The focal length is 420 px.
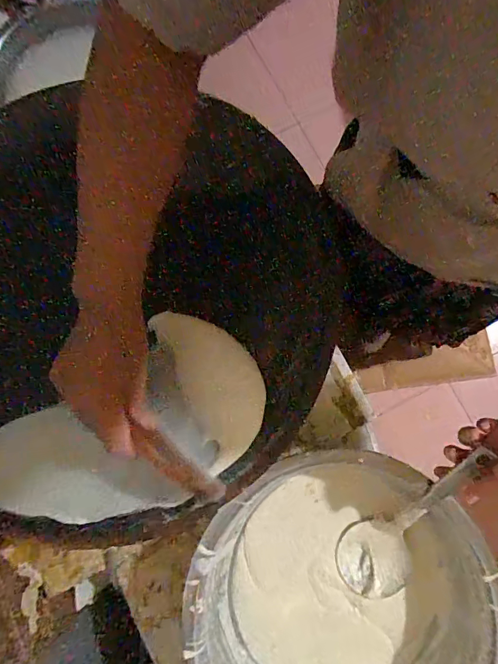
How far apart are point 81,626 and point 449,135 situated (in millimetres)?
901

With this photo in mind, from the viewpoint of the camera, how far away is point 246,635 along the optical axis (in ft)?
2.274

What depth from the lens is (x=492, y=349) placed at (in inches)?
48.67

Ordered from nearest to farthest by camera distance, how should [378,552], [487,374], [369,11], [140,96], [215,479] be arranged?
[369,11] < [215,479] < [140,96] < [378,552] < [487,374]

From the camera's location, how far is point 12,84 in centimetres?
77.3

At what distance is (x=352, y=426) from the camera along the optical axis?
72.5cm

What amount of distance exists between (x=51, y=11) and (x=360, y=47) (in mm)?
965

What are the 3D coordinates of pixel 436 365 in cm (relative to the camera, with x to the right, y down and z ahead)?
(58.4, 9.9, 125.5)

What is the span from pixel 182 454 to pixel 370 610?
0.472 metres

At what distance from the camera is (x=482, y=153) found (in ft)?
1.233

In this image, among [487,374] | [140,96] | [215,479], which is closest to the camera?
[215,479]

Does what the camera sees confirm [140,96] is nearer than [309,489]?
Yes

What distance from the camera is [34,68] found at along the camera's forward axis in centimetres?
75.6

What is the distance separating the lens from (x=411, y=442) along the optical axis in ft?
4.079

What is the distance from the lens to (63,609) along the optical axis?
752 millimetres

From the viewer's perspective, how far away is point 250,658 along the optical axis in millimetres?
670

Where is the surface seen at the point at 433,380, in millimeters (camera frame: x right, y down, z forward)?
(574, 145, 1259)

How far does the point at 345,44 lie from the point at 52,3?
3.084ft

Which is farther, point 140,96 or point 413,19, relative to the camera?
point 140,96

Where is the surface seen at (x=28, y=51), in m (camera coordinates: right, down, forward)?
(-0.384, -0.497, 0.732)

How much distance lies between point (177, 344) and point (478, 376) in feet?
3.667

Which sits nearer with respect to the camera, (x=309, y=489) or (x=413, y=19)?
(x=413, y=19)

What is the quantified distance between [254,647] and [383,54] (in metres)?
0.802
